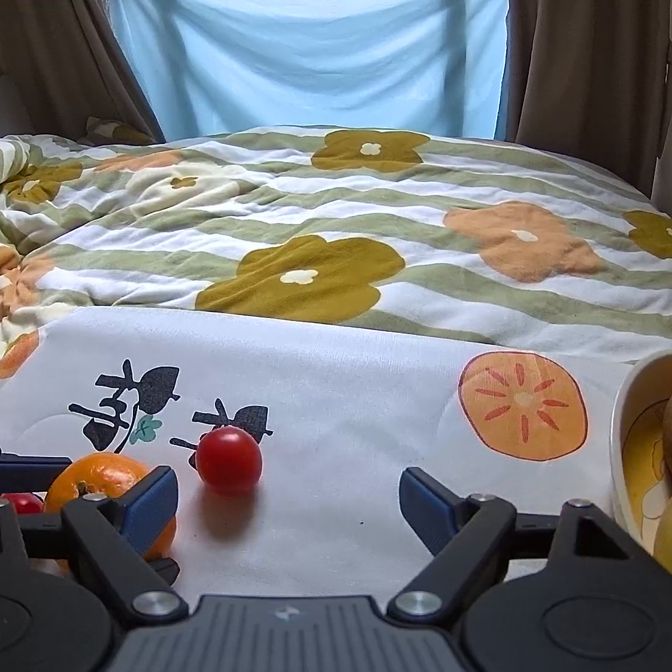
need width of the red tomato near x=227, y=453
0.031 m
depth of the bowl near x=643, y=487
0.170 m
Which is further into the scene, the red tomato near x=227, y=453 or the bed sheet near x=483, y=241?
the bed sheet
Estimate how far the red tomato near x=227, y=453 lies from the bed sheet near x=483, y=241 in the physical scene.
0.630 m
